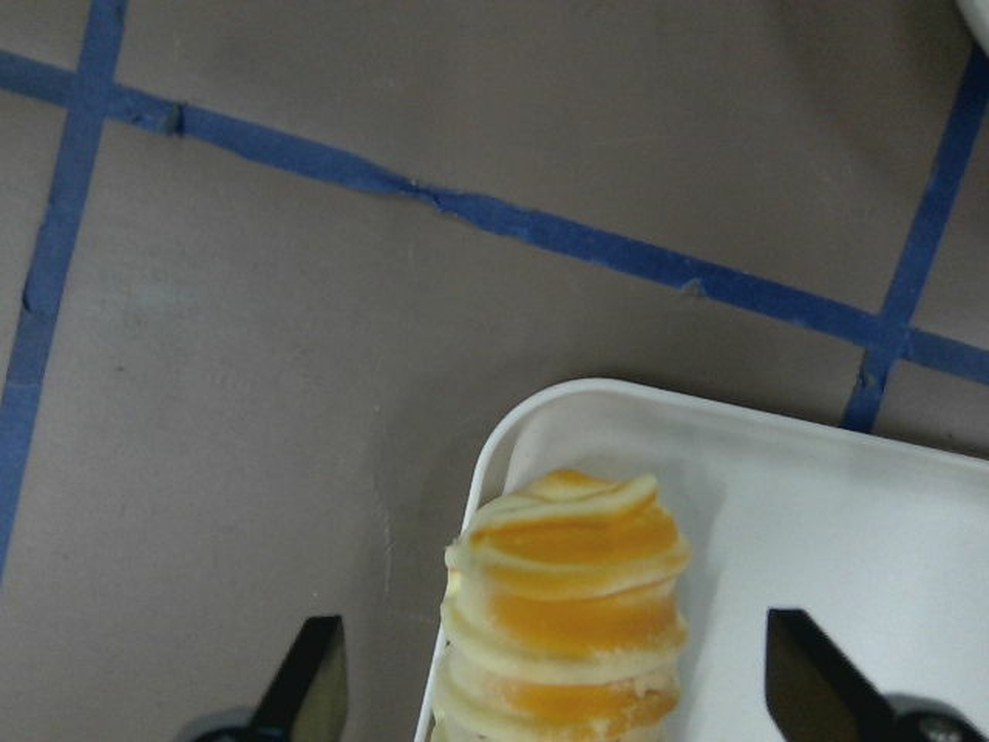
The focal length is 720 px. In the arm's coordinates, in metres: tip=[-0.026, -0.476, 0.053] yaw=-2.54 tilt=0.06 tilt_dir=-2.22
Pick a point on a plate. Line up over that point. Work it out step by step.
Plate: at (859, 529)
Going straight down, the gripper lands at: (546, 614)
Gap right in the image: about 0.100 m
Gap up in the image: about 0.004 m
Image right, in the arm's axes = (cos(yaw), sin(yaw)) = (cos(-2.54), sin(-2.54)) = (-0.824, -0.566)
Image up, in the arm's axes = (-sin(yaw), cos(yaw)) = (0.566, -0.824)
Move = gap right * image right + gap up * image up = 0.100 * (-0.824, -0.566) + 0.004 * (0.566, -0.824) = (-0.080, -0.060) m
Target = tip + move = (-0.026, -0.476) + (-0.080, -0.060) = (-0.106, -0.536) m
Distance to move = sqrt((-0.080)^2 + (-0.060)^2) = 0.100 m
Lined up to begin with (within 0.02 m)? 0.100 >= 0.02, so no
